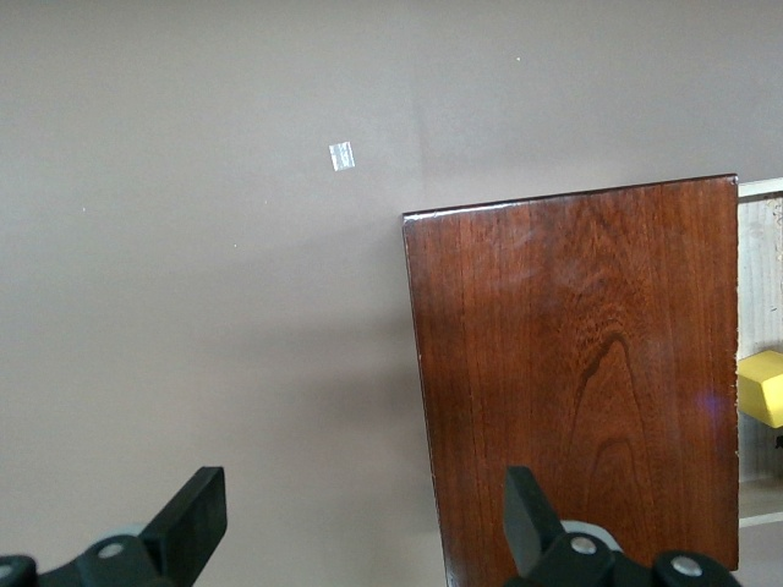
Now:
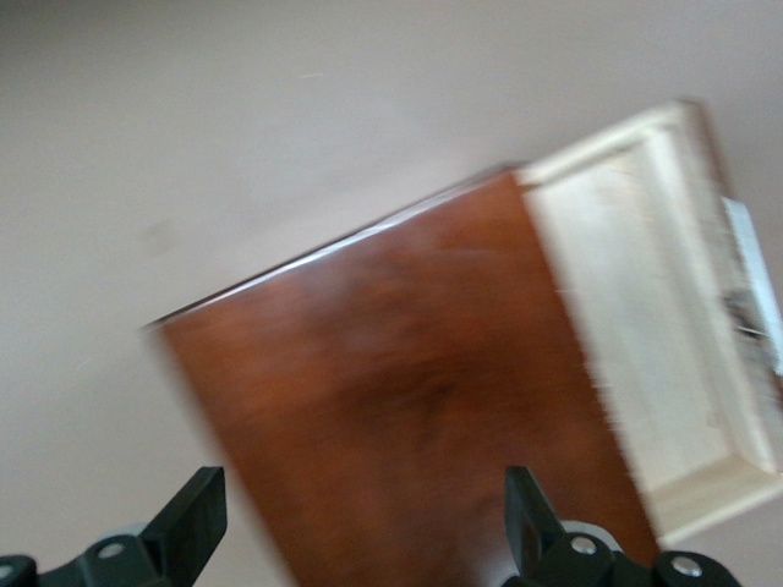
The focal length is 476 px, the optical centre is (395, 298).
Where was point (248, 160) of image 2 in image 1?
[443, 115]
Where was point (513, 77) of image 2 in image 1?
[686, 113]
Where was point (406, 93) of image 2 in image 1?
[594, 100]
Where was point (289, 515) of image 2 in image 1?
[456, 406]
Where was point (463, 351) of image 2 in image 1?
[643, 311]
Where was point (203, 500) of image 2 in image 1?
on the gripper
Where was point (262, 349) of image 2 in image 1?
[488, 261]
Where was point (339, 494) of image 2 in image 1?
[503, 400]
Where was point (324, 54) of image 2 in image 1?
[537, 45]
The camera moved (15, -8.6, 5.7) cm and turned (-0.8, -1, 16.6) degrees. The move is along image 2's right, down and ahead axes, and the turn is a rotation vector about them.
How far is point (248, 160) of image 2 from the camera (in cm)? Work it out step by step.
Same point in image 1: (443, 115)
Lens distortion: small
Without the rotation = (443, 115) rotated by (0.8, 1, -16.6) degrees = (396, 100)
Parallax in x = 396 - 248 = 148 px
Pixels from centre = 396 - 395 = 1 px
Depth = (focal length * move right - pixels from centre * move ahead) / parallax = (476 * 15 - 1 * 5.7) / 148 = (7140 - 5.7) / 148 = 7134.3 / 148 = 48.2 cm
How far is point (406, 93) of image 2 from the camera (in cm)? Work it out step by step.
Same point in image 1: (594, 100)
Lens distortion: small
Without the rotation = (594, 100) rotated by (0.8, 1, -16.6) degrees = (538, 40)
Parallax in x = 538 - 406 = 132 px
Pixels from centre = 538 - 395 = 143 px
Depth = (focal length * move right - pixels from centre * move ahead) / parallax = (476 * 15 - 143 * 5.7) / 132 = (7140 - 815.1) / 132 = 6324.9 / 132 = 47.9 cm
